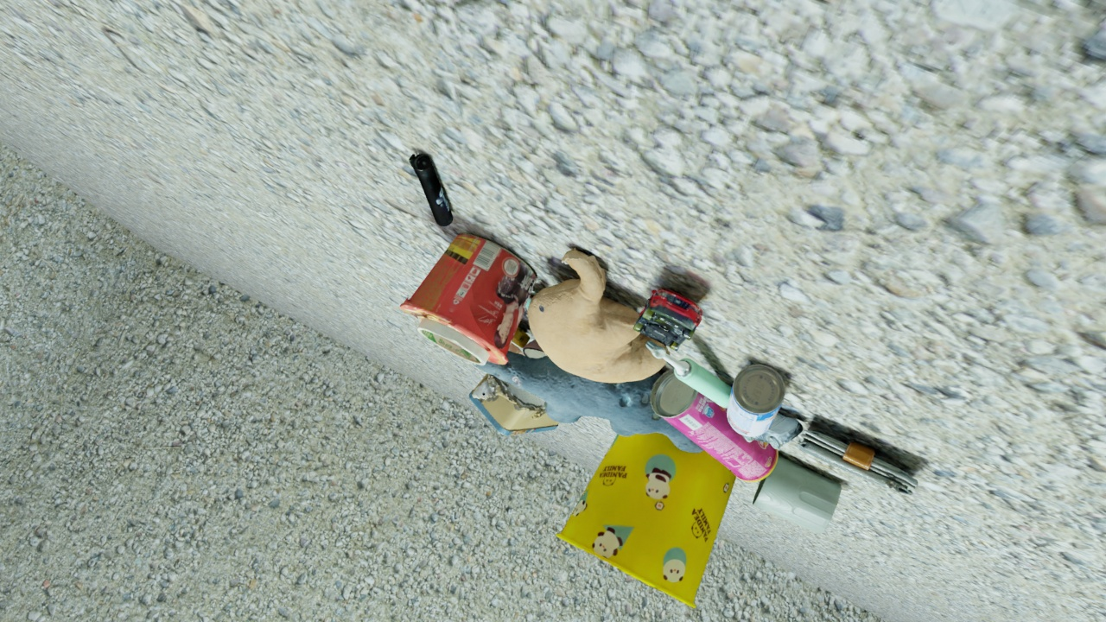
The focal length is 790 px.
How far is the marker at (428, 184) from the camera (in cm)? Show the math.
Edge pixels: (417, 152), (449, 225)
Actual span parallel to the image plane ≈ 7.9 cm
Span in pixels = √((449 - 417)² + (225 - 152)²) = 80 px
Distance = focal length · actual span / span in pixels = 790 · 7.9 / 80 = 78.0 cm
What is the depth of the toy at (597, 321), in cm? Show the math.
Edge pixels: (564, 254), (655, 373)
Actual span parallel to the image plane ≈ 16.3 cm
Span in pixels = √((655 - 564)² + (373 - 254)²) = 150 px
Distance = focal length · actual span / span in pixels = 790 · 16.3 / 150 = 85.8 cm
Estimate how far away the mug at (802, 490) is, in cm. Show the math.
Edge pixels: (761, 481), (832, 514)
Actual span parallel to the image plane ≈ 11.7 cm
Span in pixels = √((832 - 761)² + (514 - 481)²) = 78 px
Distance = focal length · actual span / span in pixels = 790 · 11.7 / 78 = 118.5 cm
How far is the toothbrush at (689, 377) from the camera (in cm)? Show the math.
Edge pixels: (646, 344), (729, 398)
Actual span parallel to the image plane ≈ 10.9 cm
Span in pixels = √((729 - 646)² + (398 - 344)²) = 99 px
Distance = focal length · actual span / span in pixels = 790 · 10.9 / 99 = 87.0 cm
